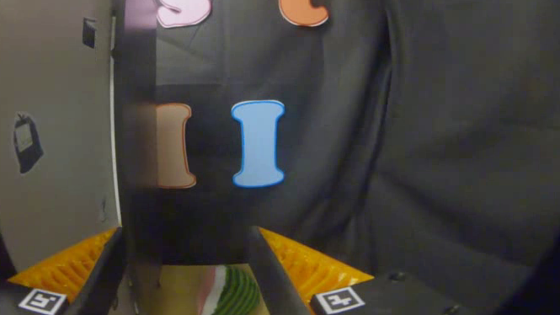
From where the picture was taken, the surface at <204, 41> is about 737 mm away.
Of the watermelon-patterned shoe near <229, 296> and the surface at <392, 146>, the lower depth value goes to the watermelon-patterned shoe near <229, 296>.
Between the surface at <208, 18> and the surface at <88, 125>, the one closer to the camera is the surface at <88, 125>.
Along the camera's viewing axis, the surface at <376, 226> is 894 mm out.
